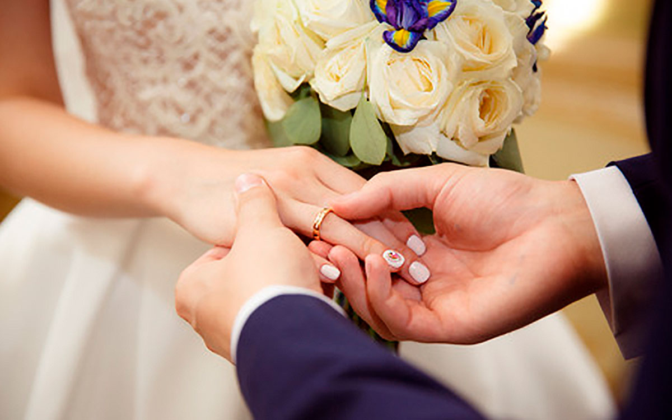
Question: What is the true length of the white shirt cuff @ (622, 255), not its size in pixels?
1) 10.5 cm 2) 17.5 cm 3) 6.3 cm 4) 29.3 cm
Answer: 1

